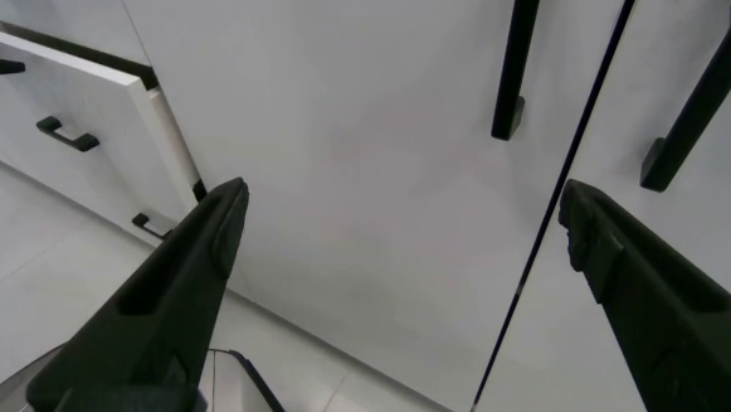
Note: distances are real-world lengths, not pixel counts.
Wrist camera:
- What is the direct line distance between the spot at (388, 271) and the spot at (14, 195)?
- approx. 1.149 m
- depth from camera for the spot at (388, 271)
- approx. 0.414 m
- Depth reading at the spot at (573, 198)?
- approx. 0.116 m
